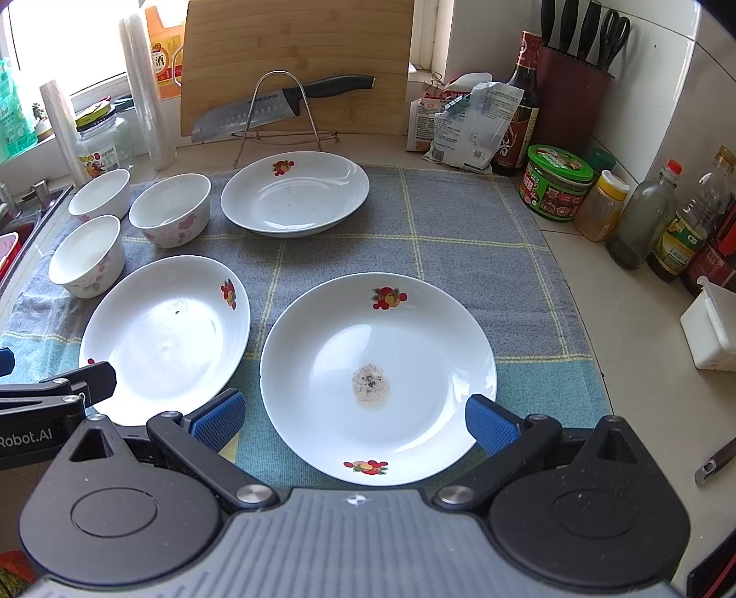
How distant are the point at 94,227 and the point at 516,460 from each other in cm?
47.5

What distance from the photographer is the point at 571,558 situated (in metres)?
0.034

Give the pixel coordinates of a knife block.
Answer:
(574, 92)

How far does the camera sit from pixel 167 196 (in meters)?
0.380

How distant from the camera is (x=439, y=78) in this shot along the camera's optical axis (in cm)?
48.0

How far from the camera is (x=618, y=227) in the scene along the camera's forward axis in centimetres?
36.4

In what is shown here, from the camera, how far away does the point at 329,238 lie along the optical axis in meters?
0.378

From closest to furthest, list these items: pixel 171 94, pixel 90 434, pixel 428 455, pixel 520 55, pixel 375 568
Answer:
pixel 375 568 < pixel 90 434 < pixel 428 455 < pixel 520 55 < pixel 171 94

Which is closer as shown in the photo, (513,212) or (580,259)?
(580,259)

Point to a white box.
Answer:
(712, 326)

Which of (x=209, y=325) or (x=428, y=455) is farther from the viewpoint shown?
(x=209, y=325)

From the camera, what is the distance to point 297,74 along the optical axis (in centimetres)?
39.8

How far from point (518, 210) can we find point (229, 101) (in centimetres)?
45.4

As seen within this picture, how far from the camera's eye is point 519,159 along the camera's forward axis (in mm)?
457

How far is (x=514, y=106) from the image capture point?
1.251 feet

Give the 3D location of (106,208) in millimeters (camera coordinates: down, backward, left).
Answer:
(-145, -358, 339)

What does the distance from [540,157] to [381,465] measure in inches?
16.94

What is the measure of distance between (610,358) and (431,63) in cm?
59.0

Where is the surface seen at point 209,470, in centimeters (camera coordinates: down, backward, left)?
(3.3, -6.2, 3.1)
